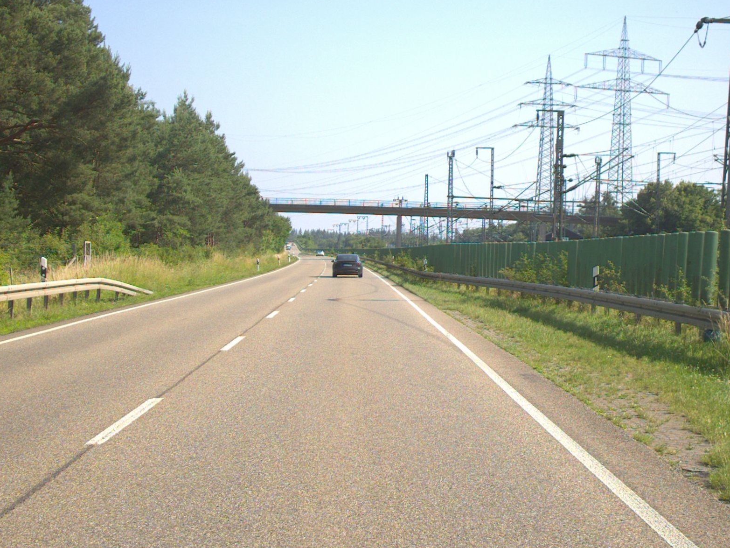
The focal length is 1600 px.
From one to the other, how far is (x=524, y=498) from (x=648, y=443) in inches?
125

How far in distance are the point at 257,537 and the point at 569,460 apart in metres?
3.84

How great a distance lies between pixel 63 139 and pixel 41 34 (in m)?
11.8

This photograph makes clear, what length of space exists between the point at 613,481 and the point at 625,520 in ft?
5.33

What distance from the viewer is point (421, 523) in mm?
8912

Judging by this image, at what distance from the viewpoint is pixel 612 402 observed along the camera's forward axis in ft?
55.0

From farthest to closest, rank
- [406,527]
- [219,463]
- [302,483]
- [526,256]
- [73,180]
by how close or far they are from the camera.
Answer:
1. [73,180]
2. [526,256]
3. [219,463]
4. [302,483]
5. [406,527]

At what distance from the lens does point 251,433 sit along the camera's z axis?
13323 millimetres

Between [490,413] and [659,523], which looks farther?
[490,413]

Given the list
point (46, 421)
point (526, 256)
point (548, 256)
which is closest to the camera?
point (46, 421)

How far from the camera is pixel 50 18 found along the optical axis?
69751 millimetres

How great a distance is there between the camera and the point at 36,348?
24.4 metres

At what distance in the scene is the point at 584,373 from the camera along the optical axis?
20.3 metres

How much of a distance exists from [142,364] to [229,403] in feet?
18.0

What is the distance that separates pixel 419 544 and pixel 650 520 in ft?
4.88

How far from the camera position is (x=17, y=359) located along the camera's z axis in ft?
72.4

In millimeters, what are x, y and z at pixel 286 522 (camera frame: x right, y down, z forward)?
(-438, 1382, 8954)

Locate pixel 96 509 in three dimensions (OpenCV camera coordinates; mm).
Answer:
(-1566, 1365, 9329)

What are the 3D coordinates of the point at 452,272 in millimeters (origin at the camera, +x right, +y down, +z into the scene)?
(3591, -53, 65501)

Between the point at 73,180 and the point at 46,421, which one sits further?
the point at 73,180

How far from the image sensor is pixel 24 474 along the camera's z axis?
10.8 m

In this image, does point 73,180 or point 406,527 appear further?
point 73,180

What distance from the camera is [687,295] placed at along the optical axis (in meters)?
28.4
